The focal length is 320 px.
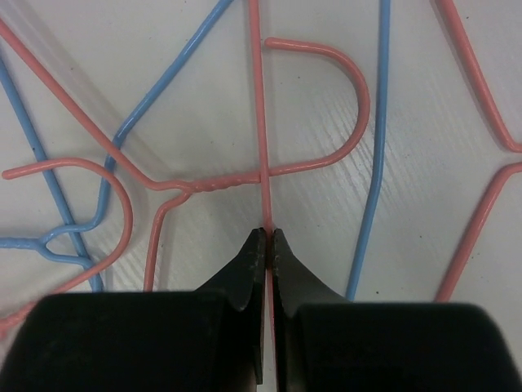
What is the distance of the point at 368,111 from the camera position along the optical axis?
0.471 feet

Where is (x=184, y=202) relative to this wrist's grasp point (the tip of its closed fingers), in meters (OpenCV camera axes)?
(-0.039, -0.016, 0.001)

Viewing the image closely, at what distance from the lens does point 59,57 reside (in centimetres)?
14.5

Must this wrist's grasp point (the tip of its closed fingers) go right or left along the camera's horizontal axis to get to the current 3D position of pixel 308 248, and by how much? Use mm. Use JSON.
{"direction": "right", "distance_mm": 20}

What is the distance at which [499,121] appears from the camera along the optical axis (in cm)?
14.1

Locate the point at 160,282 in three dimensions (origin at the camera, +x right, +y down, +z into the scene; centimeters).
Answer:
(-5.1, 4.2, 15.5)

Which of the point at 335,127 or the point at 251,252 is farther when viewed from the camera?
the point at 335,127

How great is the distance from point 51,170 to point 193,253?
79 mm

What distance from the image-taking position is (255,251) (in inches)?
4.48

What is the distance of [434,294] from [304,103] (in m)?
0.110

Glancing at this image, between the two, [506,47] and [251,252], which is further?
[506,47]

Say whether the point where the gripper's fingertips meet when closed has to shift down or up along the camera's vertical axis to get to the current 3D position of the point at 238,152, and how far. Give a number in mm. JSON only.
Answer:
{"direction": "up", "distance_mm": 39}

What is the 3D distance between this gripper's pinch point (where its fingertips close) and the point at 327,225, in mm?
29

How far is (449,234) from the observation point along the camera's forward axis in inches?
5.86

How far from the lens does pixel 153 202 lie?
151 millimetres

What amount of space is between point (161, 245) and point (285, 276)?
8.5cm

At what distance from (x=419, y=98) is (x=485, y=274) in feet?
0.292

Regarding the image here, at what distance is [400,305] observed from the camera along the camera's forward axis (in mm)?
33

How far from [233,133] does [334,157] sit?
48 millimetres

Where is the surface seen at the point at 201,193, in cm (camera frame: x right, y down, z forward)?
(-3.0, -0.2, 15.0)

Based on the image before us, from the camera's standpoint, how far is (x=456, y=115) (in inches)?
5.61

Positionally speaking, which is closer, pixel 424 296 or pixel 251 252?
pixel 251 252

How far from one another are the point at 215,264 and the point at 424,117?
11.8 centimetres

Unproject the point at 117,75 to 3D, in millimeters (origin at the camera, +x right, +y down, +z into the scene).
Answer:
(-68, -55, 145)

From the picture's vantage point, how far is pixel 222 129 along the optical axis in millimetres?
146
